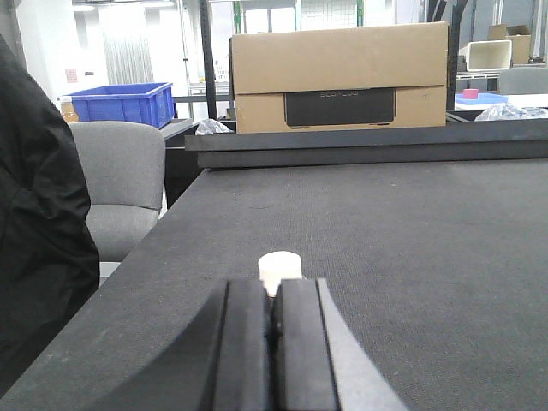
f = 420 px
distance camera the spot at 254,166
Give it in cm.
approx. 95.6 cm
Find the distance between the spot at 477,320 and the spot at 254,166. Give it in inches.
approx. 24.9 in
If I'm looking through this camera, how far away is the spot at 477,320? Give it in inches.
approx. 15.1 in
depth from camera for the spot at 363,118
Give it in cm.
approx. 92.7 cm
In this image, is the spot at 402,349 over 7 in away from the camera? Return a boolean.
true
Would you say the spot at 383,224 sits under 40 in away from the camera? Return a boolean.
true
